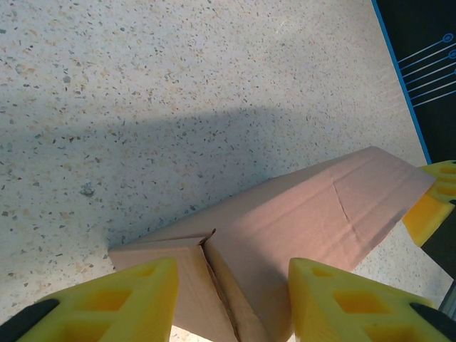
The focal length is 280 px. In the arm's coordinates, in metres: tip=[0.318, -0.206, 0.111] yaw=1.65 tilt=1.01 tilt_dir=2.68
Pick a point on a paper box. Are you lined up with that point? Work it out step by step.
Paper box: at (325, 213)
Spot straight below the gripper: (231, 272)
Error right in the image ≈ 0.046 m
Error up in the image ≈ 0.024 m
Image right, in the arm's axes = (cos(yaw), sin(yaw)) = (cos(1.65), sin(1.65)) = (-0.079, 0.997)
Image up, in the arm's axes = (-sin(yaw), cos(yaw)) = (-0.997, -0.079)
Move = error right * image right + error up * image up = 0.046 * (-0.079, 0.997) + 0.024 * (-0.997, -0.079) = (-0.028, 0.044) m
New position = tip + move = (0.318, -0.206) + (-0.028, 0.044) = (0.290, -0.162) m
Length of the move = sqrt((-0.028)^2 + 0.044^2) = 0.052 m
Lined up (within 0.02 m)? 0.052 >= 0.02, so no
